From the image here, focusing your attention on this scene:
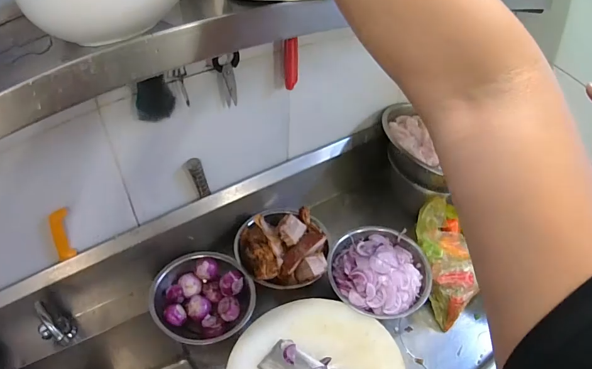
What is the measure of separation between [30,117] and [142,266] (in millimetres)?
738

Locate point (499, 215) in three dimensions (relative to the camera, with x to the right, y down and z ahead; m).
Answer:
(0.103, 0.013, 0.176)

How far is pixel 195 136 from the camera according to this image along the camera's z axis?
2.500ft

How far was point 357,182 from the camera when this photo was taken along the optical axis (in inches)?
44.81

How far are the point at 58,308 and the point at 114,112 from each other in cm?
48.6

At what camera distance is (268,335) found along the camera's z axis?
744 millimetres

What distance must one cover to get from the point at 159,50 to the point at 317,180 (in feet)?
2.624

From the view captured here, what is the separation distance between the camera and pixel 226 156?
850 millimetres

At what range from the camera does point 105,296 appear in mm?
842

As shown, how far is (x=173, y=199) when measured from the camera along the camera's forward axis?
0.835 meters

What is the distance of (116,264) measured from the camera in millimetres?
877

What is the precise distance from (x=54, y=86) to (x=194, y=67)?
42.2cm

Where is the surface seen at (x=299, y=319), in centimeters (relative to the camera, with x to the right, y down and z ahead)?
(1.3, 27.8, 77.3)

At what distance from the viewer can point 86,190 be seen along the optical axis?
0.682 meters

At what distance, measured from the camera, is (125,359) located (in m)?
0.960

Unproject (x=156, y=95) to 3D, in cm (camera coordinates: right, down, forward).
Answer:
(-23.7, -16.0, 63.7)
